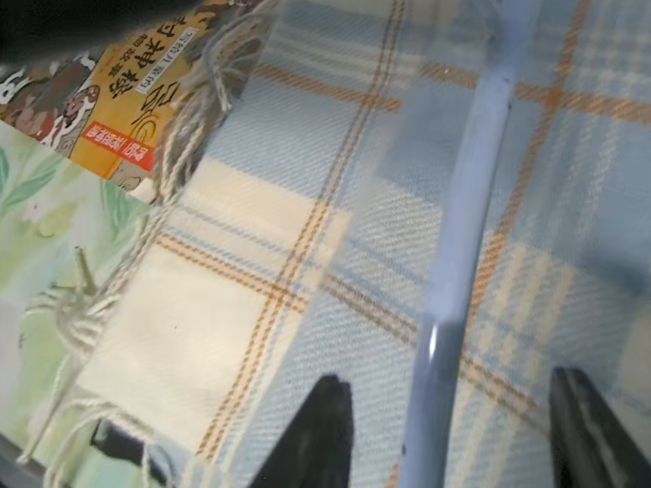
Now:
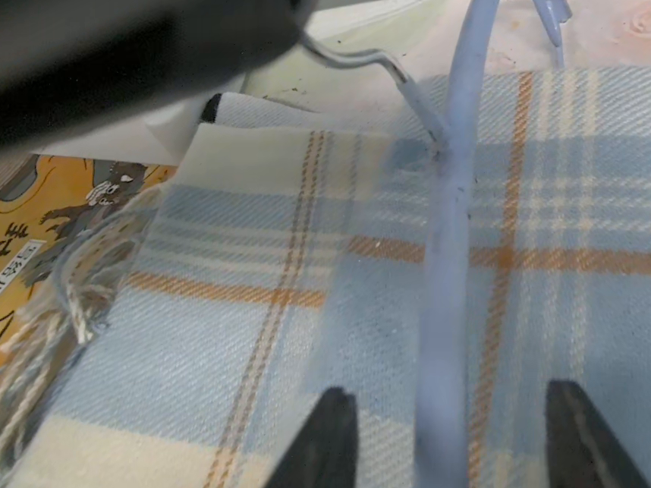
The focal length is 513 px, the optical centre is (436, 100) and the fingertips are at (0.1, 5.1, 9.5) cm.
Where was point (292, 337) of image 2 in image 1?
[375, 132]
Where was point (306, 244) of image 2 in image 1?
[392, 61]
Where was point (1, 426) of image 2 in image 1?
[175, 158]
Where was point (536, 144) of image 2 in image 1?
out of view
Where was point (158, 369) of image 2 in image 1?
[277, 139]
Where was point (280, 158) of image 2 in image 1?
out of view
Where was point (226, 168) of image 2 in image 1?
out of view
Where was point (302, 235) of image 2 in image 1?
[389, 53]
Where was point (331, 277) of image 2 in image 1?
[409, 92]
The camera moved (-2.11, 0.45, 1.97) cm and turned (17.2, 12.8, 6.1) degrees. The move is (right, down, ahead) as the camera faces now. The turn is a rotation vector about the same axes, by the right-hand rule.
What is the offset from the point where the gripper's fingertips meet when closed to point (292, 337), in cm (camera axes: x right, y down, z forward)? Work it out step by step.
In image 1: (375, 132)
Lens distortion: small
Corrected for the turn = (375, 132) rotated by (-17.2, -12.8, -6.1) degrees = (257, 316)
Shift in x = 257 - 292 = -35 px
Pixels from centre = 257 - 436 = -179 px
Depth = (focal length * move right - pixels from centre * move ahead) / shift = (513 * (-2.11) - (-179) * 1.97) / (-35) = (-1082.43 - (-352.63)) / (-35) = -729.8 / (-35) = 20.9 cm
Right of the camera ≈ -5.9 cm
Down from the camera ≈ 8.9 cm
From the fingertips = (right, down, depth) - fingertips = (-5.9, 8.9, 20.9) - (0.1, 5.1, 9.5) = (-6.0, 3.8, 11.4) cm
If I closed now, would that point be between the fingertips? no
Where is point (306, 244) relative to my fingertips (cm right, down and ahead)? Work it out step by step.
In image 1: (392, 61)
Lens distortion: small
Corrected for the turn = (392, 61) rotated by (-17.2, -12.8, -6.1) degrees = (273, 231)
Shift in x = 273 - 306 = -33 px
Pixels from centre = 273 - 436 = -163 px
Depth = (focal length * move right - pixels from centre * move ahead) / shift = (513 * (-2.11) - (-163) * 1.97) / (-33) = (-1082.43 - (-321.11)) / (-33) = -761.32 / (-33) = 23.1 cm
Right of the camera ≈ -5.9 cm
Down from the camera ≈ 6.0 cm
From the fingertips = (right, down, depth) - fingertips = (-5.9, 6.0, 23.1) - (0.1, 5.1, 9.5) = (-6.0, 0.9, 13.6) cm
If I closed now, would that point be between the fingertips? no
